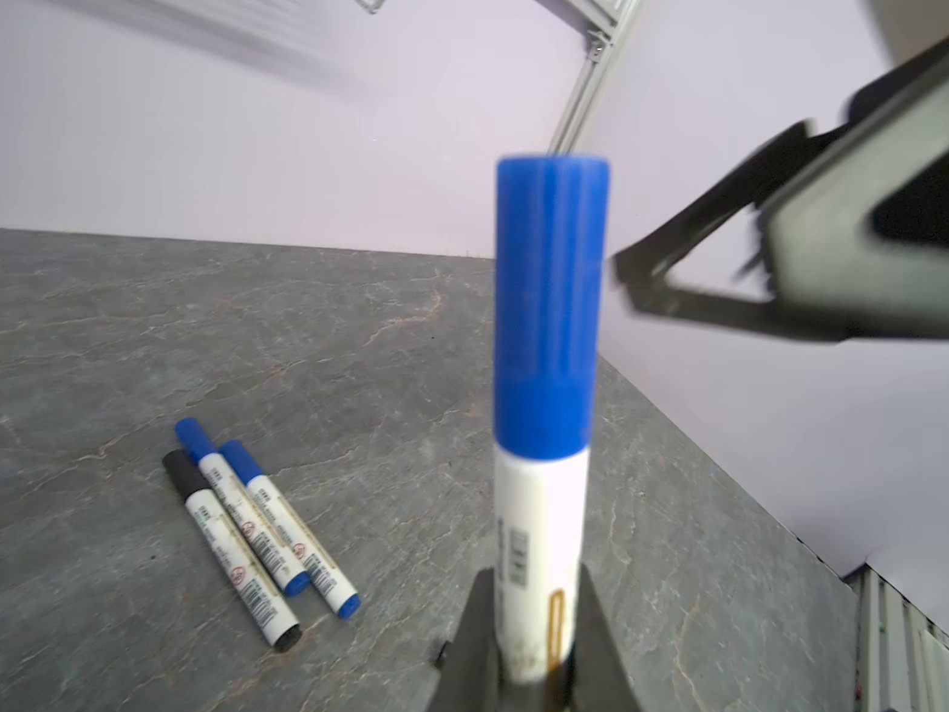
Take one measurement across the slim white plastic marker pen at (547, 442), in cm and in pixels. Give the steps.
Physical size ~ 1.2 cm
Endpoints: (496, 441), (589, 443)
Size in pixels = sqrt((589 - 496)**2 + (443 - 441)**2) = 93 px
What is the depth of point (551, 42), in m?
0.626
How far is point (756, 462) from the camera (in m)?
0.596
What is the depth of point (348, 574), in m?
0.261
